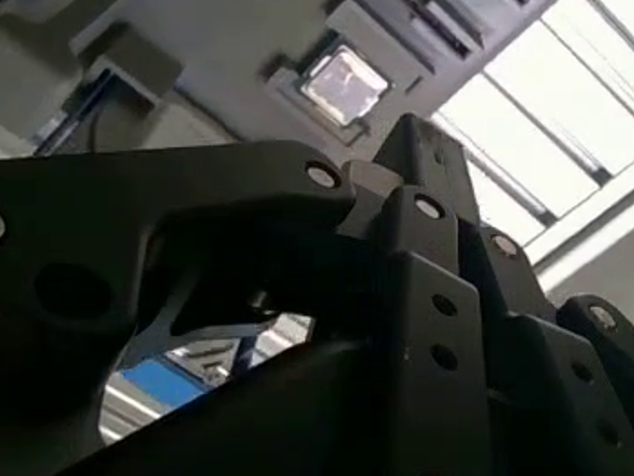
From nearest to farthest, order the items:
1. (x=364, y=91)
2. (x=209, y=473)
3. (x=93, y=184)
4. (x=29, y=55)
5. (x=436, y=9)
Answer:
(x=209, y=473) → (x=93, y=184) → (x=29, y=55) → (x=436, y=9) → (x=364, y=91)

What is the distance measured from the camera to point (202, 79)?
1.191 feet

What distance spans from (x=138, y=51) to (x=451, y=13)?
0.147 meters

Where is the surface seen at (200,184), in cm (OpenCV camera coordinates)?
(-1.5, -0.7, 9.7)

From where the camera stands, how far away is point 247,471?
6.9cm

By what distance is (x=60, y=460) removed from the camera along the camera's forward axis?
0.071 meters

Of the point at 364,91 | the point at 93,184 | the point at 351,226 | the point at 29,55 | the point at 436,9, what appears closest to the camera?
the point at 93,184

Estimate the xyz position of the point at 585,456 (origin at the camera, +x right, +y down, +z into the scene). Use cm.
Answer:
(2.8, 2.3, 7.4)

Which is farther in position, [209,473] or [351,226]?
[351,226]

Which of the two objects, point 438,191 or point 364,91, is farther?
point 364,91

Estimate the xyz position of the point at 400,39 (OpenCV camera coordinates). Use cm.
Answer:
(4.0, -9.5, 33.3)

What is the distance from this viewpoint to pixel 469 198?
0.132 m

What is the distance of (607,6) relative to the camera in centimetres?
32.4

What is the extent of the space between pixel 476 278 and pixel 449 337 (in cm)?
3.1

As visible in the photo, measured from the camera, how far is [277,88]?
351 millimetres

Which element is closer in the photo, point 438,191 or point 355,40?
point 438,191

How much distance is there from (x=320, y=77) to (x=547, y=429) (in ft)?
0.921

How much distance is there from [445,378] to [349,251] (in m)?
0.033

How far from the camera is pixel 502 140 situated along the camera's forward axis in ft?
1.226

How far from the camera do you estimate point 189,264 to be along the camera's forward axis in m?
0.098

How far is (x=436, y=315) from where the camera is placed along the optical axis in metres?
0.087

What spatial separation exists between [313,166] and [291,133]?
26.7 cm

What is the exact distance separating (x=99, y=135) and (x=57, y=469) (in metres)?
0.258
